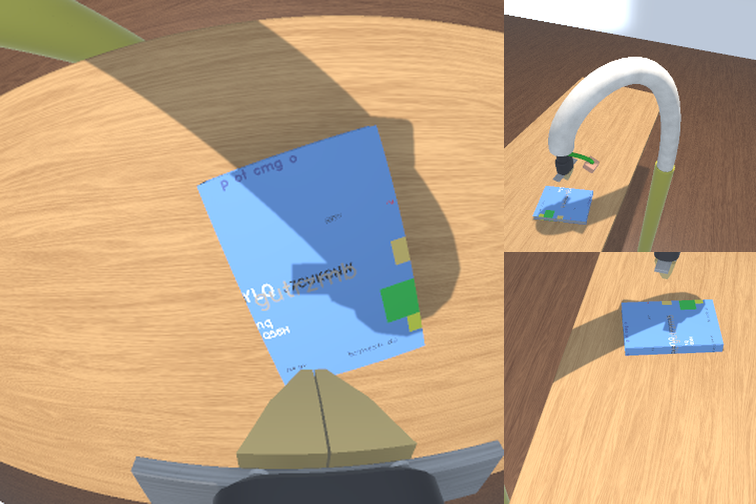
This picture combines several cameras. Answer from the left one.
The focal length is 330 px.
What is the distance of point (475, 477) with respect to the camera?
64 millimetres

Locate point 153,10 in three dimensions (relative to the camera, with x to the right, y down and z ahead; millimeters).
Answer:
(-376, -851, 933)

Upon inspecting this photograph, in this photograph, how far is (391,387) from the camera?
29.9 cm

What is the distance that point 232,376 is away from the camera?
30.8 centimetres

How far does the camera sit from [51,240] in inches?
10.93

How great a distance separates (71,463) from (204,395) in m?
0.34

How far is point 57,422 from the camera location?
0.38 meters

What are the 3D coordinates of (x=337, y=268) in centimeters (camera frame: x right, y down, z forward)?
(6.2, 1.2, 23.7)

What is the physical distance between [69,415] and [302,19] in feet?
1.67

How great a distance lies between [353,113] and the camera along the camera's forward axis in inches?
8.56

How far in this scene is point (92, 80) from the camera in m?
0.23

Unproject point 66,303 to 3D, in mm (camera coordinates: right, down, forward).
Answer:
(-190, 51, 300)

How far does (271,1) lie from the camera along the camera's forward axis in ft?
2.93

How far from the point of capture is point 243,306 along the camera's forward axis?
0.28 meters

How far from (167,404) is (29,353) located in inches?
7.41
